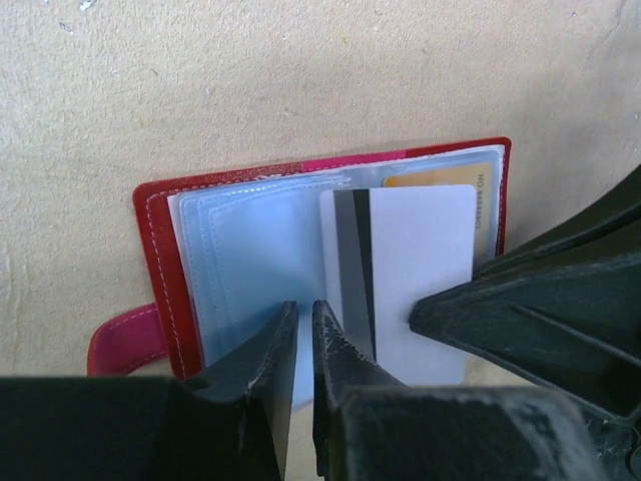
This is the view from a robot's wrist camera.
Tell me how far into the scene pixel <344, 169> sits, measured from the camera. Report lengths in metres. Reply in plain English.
Its depth is about 0.147 m.
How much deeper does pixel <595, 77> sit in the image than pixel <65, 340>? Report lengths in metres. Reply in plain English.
Roughly 0.073 m.
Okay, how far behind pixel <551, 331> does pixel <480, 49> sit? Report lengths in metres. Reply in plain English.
Depth difference is 0.029 m.
